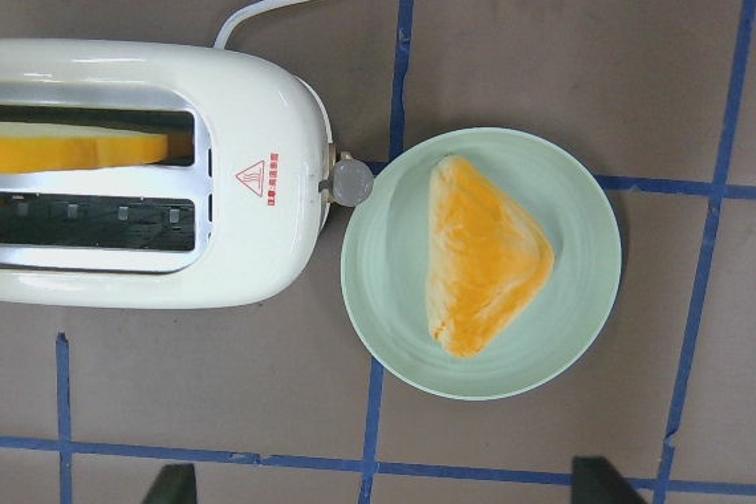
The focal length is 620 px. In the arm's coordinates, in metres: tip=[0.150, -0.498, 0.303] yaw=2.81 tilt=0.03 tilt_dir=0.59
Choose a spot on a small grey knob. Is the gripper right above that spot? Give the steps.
Small grey knob: at (352, 179)
Spot straight below the gripper: (357, 278)
Gap right in the image: about -0.004 m
Gap up in the image: about 0.073 m
Image right, in the arm's axes = (cos(yaw), sin(yaw)) = (cos(2.81), sin(2.81)) = (-0.946, 0.326)
Image up, in the arm's axes = (-sin(yaw), cos(yaw)) = (-0.326, -0.946)
Move = gap right * image right + gap up * image up = -0.004 * (-0.946, 0.326) + 0.073 * (-0.326, -0.946) = (-0.020, -0.070) m
New position = tip + move = (0.150, -0.498) + (-0.020, -0.070) = (0.130, -0.568) m
Distance to move = sqrt((-0.020)^2 + (-0.070)^2) = 0.073 m
Lined up (within 0.02 m)? 0.073 >= 0.02, so no
